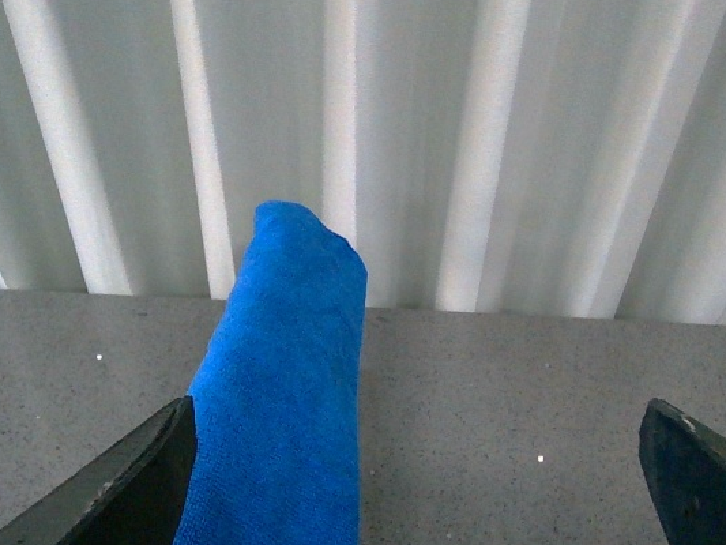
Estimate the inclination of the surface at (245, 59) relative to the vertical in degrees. approximately 4 degrees
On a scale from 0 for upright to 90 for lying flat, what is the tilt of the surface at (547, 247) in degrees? approximately 4 degrees
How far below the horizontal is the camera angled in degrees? approximately 27 degrees
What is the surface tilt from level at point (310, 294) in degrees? approximately 30 degrees
